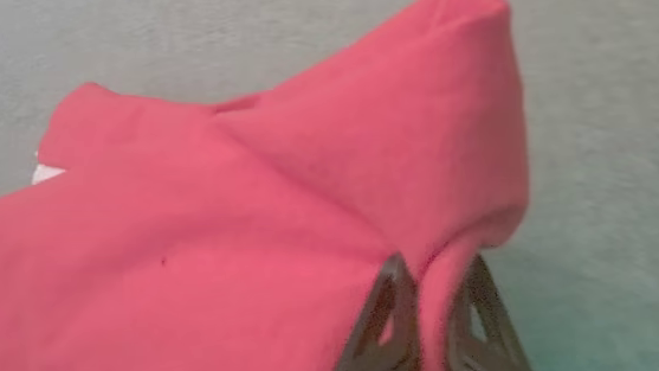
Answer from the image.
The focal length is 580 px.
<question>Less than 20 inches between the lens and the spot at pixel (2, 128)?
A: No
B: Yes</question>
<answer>B: Yes</answer>
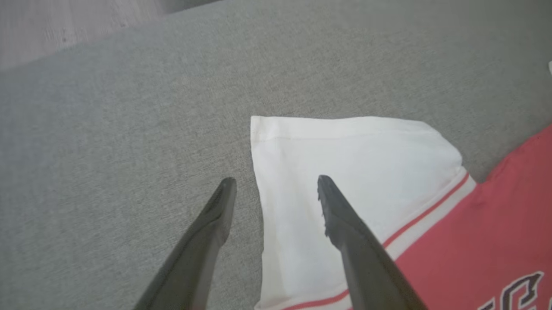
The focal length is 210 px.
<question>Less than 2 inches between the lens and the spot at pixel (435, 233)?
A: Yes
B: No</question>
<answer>B: No</answer>
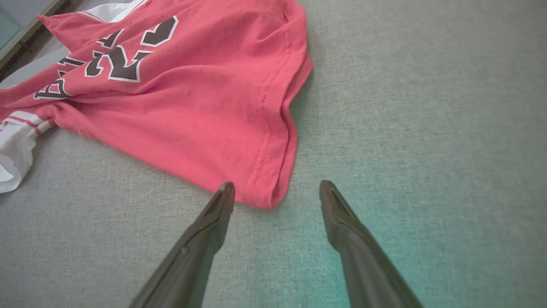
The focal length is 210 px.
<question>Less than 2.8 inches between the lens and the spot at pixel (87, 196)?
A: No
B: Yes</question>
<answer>A: No</answer>
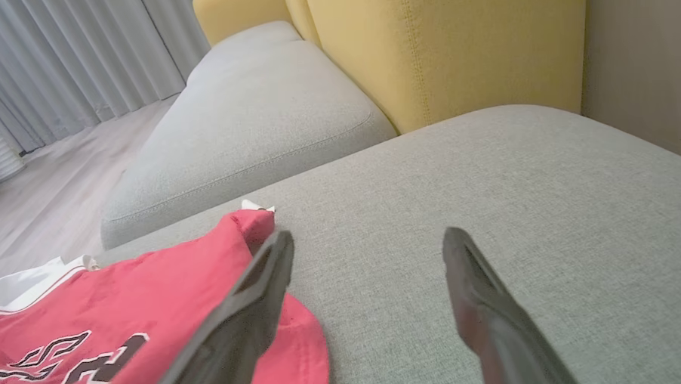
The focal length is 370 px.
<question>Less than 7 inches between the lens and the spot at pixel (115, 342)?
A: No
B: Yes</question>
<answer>A: No</answer>
